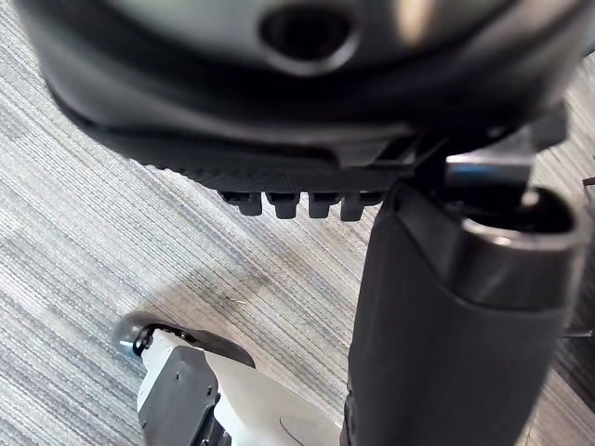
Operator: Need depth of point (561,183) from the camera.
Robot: Its depth is about 83.1 cm.
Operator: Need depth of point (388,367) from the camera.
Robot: Its depth is about 5.7 cm.
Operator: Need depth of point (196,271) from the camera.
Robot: Its depth is about 43.1 cm.
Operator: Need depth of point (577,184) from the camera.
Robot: Its depth is about 87.5 cm.
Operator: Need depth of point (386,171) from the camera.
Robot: Its depth is about 6.2 cm.
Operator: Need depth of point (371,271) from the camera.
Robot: Its depth is about 6.8 cm.
